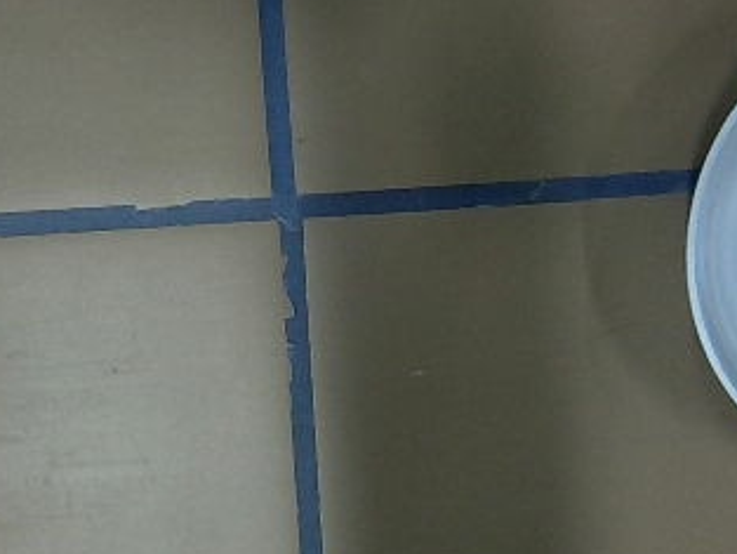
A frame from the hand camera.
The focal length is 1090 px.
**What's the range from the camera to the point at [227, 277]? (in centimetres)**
approx. 45.8 cm

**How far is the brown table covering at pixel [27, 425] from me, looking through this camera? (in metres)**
approx. 0.462 m

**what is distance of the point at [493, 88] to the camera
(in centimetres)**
approx. 45.3 cm

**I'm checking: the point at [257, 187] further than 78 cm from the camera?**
nope

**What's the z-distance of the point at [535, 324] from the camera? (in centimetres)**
approx. 46.8 cm

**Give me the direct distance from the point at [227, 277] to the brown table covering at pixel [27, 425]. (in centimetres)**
approx. 10.8 cm

